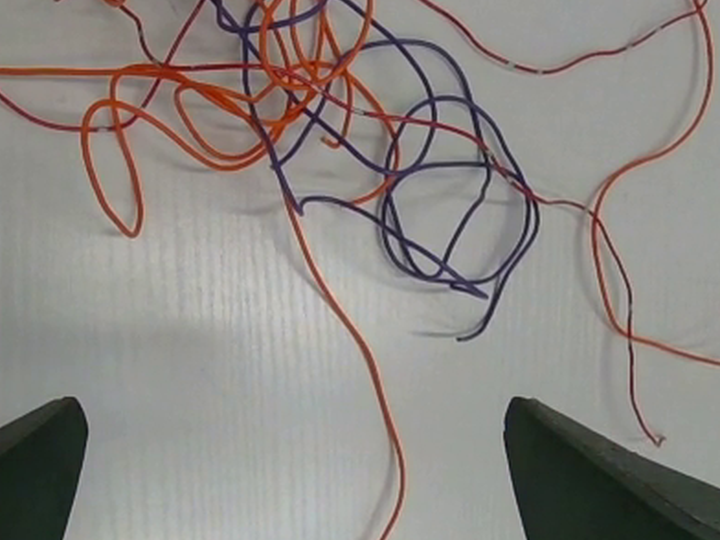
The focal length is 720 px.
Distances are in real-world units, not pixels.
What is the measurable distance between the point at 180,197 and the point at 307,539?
0.441 ft

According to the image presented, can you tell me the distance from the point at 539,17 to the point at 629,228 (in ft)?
0.32

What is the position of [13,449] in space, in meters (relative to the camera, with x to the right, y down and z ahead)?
(-0.055, 0.028, 0.108)

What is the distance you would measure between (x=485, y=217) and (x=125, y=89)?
14.5 centimetres

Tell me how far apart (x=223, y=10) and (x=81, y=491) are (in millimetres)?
169

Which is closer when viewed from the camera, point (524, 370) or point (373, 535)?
point (373, 535)

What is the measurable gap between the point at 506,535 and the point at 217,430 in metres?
0.14

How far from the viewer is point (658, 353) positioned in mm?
336

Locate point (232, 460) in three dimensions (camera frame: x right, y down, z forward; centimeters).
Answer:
(-4.6, 6.8, 25.2)

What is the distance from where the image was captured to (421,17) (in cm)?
28.3

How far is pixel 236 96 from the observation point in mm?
232

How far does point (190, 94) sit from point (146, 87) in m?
0.01

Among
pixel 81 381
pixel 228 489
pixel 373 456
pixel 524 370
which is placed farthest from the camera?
pixel 524 370

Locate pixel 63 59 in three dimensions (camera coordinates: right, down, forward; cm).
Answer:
(-9.5, -6.7, 22.8)

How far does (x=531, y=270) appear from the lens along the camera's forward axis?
30.6cm

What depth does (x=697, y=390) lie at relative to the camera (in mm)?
346

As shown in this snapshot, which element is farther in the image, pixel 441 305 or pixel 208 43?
pixel 441 305

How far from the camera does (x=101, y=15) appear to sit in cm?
23.3

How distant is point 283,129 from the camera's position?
0.835ft

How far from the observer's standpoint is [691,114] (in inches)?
13.45

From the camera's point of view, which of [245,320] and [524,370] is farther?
[524,370]

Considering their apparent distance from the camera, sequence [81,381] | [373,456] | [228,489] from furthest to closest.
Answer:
[373,456] → [228,489] → [81,381]

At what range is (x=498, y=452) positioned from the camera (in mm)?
300
